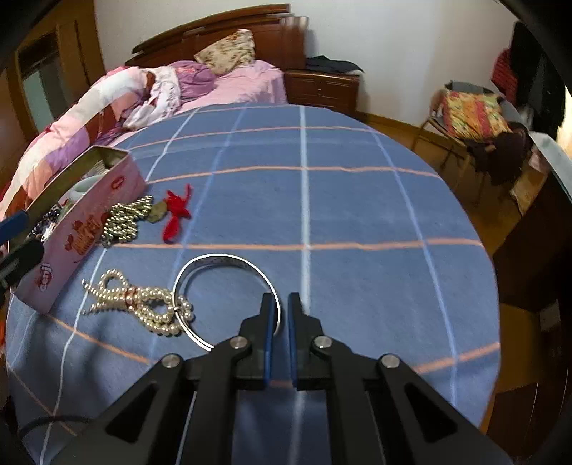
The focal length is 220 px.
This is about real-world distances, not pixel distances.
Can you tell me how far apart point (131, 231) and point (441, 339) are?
25.1 centimetres

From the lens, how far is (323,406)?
88 mm

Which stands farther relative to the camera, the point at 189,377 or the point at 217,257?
the point at 217,257

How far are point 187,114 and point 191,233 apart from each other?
0.898 feet

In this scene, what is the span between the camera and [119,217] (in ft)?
0.549

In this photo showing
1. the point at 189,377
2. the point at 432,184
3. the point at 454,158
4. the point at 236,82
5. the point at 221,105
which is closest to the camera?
the point at 189,377

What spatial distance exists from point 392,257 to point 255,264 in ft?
0.310

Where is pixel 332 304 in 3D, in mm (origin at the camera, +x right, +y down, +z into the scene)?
(32, 36, 124)

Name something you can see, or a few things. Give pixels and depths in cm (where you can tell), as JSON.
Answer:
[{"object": "silver bangle", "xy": [221, 258]}, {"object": "pearl strand", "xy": [143, 300]}, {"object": "patterned cushion", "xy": [472, 111]}, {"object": "red tassel", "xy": [175, 211], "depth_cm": 17.3}]

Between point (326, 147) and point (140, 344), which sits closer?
point (140, 344)

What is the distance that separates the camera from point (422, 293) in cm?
11.7

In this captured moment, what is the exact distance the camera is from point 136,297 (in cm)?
12.5

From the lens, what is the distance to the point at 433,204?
0.162 metres

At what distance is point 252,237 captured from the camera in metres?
0.158

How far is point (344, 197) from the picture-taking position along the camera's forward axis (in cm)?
17.4

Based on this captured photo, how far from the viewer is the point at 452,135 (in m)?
0.745

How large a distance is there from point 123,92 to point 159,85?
0.200m

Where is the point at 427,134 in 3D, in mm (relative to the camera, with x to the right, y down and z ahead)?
(1331, -984, 1446)
